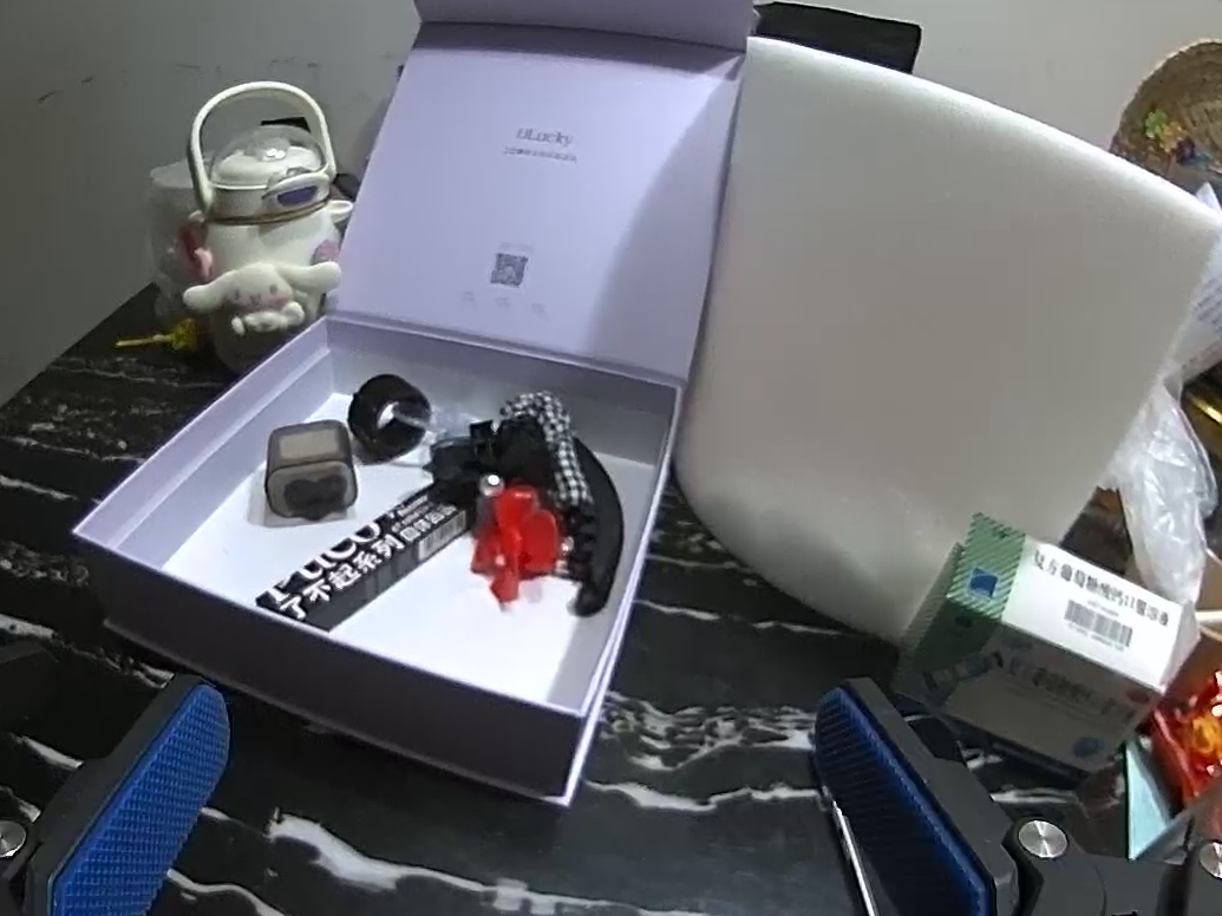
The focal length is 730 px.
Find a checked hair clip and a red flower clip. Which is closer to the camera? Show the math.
Checked hair clip: at (543, 432), depth ≈ 37.2 cm
Red flower clip: at (514, 547), depth ≈ 32.6 cm
Compare the depths: 32.6 < 37.2
Closer to the camera: red flower clip
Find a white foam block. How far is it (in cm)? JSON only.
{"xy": [928, 372], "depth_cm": 26.0}
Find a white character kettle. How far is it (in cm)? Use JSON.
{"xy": [266, 231], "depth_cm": 40.4}
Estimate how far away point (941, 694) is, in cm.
26.9
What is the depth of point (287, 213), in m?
0.404
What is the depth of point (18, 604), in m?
0.300
